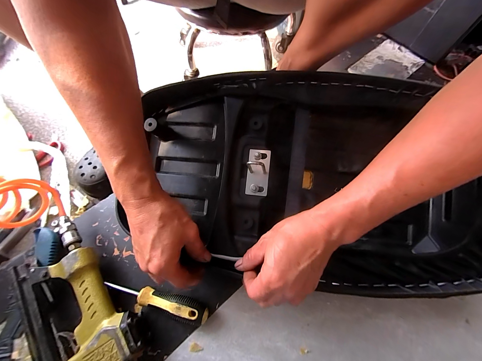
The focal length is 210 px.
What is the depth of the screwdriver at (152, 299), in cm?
30.7
